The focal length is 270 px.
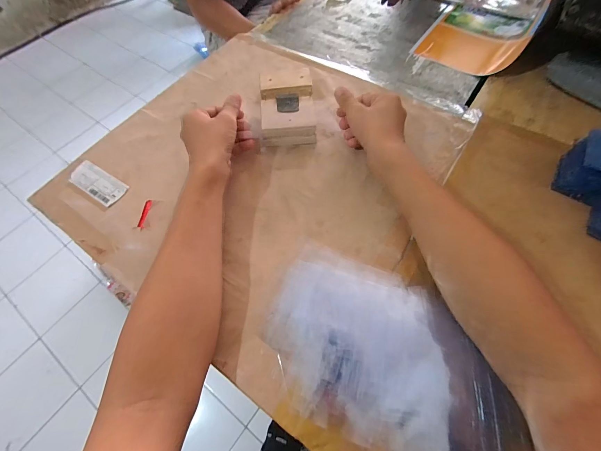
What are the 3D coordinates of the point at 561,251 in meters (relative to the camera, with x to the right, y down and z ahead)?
(0.305, 0.030, 0.318)

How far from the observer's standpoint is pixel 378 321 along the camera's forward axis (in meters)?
0.286

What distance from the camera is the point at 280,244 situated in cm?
33.7

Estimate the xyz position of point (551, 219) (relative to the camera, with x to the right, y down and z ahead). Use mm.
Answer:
(310, -8, 336)

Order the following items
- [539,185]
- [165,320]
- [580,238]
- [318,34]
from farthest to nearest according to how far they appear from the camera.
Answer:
[318,34] → [539,185] → [580,238] → [165,320]

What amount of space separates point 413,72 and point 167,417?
60.0cm

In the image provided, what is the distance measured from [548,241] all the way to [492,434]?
0.730ft

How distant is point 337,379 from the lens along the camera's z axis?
0.269m

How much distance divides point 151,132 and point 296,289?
35.5 centimetres

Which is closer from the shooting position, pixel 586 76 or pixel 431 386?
pixel 431 386

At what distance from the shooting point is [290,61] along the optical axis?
0.516 metres

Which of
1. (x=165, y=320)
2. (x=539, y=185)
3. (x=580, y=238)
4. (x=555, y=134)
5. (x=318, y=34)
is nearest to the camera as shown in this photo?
(x=165, y=320)

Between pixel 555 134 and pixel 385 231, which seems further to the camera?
pixel 555 134

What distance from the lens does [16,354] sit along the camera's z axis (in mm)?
1307

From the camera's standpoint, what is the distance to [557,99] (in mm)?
438

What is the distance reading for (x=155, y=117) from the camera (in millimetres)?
459

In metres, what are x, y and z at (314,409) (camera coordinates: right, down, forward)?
(0.013, 0.175, 0.260)

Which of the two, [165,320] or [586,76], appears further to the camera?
[586,76]

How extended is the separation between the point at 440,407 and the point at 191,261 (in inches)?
11.10

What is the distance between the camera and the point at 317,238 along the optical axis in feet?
1.116

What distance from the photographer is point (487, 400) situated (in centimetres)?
25.8

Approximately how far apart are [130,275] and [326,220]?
0.253 meters

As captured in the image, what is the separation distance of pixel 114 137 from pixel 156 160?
9.8 cm
